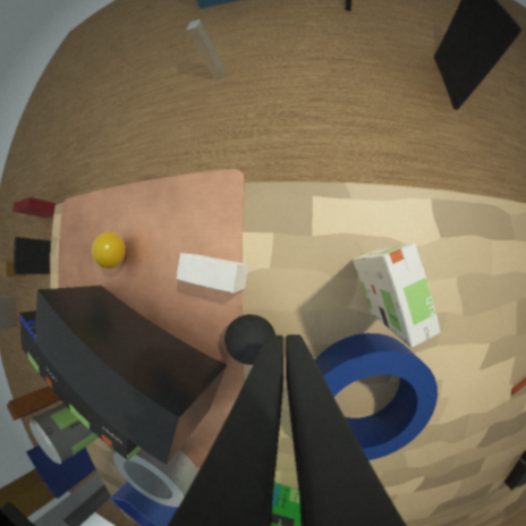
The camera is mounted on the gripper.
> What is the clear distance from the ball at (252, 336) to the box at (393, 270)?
3.2 inches
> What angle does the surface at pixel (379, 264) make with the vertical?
0°
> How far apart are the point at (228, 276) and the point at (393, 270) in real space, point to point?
4.6 inches
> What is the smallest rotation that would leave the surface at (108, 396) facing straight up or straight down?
0°
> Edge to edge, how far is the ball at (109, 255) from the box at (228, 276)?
3.4 inches
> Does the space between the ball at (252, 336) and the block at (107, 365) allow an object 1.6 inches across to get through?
nope
